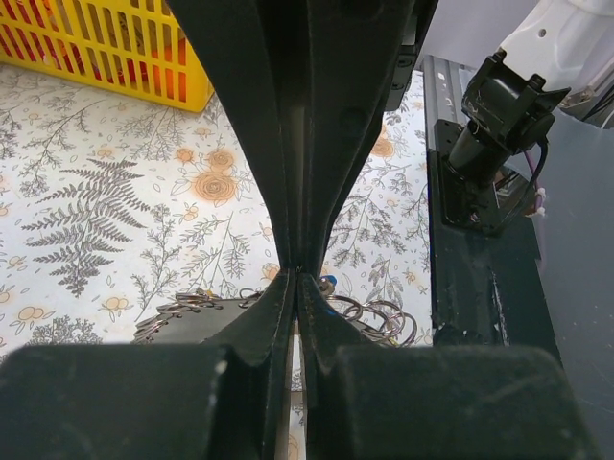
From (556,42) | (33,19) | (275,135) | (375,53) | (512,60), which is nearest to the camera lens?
(375,53)

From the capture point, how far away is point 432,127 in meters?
0.535

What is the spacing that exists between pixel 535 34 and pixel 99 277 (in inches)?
17.18

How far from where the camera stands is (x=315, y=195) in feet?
0.401

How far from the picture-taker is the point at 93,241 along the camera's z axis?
32.9cm

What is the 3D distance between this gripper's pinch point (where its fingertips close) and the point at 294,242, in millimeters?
18

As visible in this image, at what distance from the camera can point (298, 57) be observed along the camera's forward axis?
0.308ft

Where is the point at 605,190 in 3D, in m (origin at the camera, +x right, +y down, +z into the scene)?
(0.430, -0.061, 0.521)

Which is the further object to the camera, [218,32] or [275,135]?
[275,135]

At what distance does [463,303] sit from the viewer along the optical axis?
0.362 m

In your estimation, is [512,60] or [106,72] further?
[106,72]

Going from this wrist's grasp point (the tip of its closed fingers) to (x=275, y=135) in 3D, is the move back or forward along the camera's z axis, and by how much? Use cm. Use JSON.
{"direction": "back", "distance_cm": 4.0}

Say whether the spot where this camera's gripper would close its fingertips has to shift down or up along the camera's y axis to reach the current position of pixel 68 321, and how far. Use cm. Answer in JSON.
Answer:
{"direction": "down", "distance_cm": 4.9}

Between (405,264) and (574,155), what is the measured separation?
387 millimetres

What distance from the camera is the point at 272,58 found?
3.56 inches

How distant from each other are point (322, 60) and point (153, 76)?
0.385 metres

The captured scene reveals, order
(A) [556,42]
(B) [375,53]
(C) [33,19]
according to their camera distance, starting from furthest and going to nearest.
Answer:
(C) [33,19]
(A) [556,42]
(B) [375,53]

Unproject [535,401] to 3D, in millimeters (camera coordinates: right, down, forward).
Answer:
(19, 14, 31)

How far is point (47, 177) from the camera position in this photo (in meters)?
0.359

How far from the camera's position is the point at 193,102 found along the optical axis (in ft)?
1.418

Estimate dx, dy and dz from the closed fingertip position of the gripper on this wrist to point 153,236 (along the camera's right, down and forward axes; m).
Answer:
(-0.132, -0.015, 0.193)

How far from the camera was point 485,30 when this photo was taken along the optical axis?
615 millimetres

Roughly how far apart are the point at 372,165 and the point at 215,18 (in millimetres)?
393

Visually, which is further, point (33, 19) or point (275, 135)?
point (33, 19)

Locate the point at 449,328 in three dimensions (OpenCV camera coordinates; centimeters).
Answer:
(13.7, 8.7, 34.3)

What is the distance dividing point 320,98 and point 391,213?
33.4 centimetres

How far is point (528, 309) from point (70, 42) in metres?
0.546
